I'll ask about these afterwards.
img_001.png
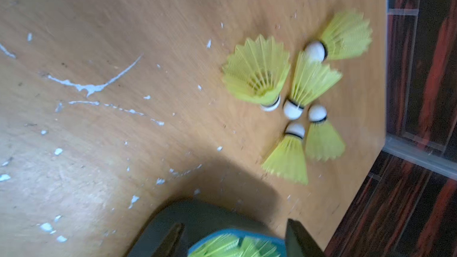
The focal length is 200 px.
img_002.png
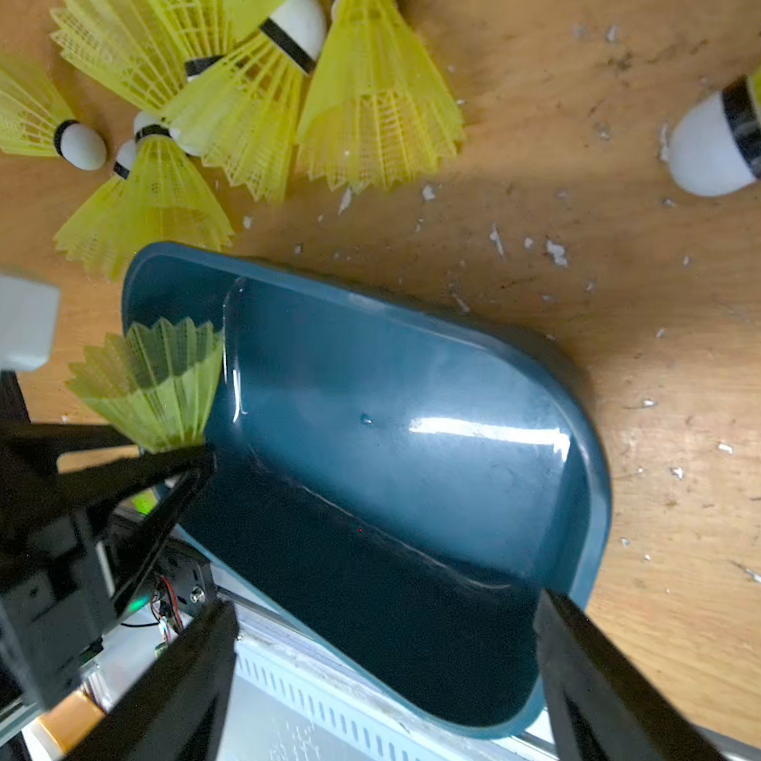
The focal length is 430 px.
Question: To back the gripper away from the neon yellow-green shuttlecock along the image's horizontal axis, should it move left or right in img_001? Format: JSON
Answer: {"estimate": "left"}

